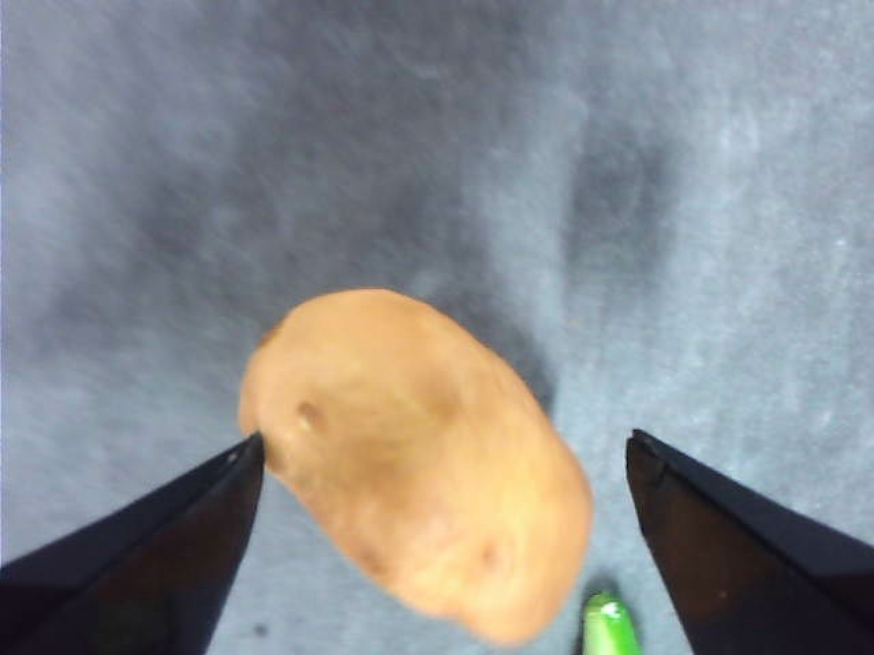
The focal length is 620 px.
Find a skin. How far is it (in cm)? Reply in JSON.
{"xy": [417, 464], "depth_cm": 12.5}
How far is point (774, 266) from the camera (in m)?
0.210
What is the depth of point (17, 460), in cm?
15.3
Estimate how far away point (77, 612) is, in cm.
7.5
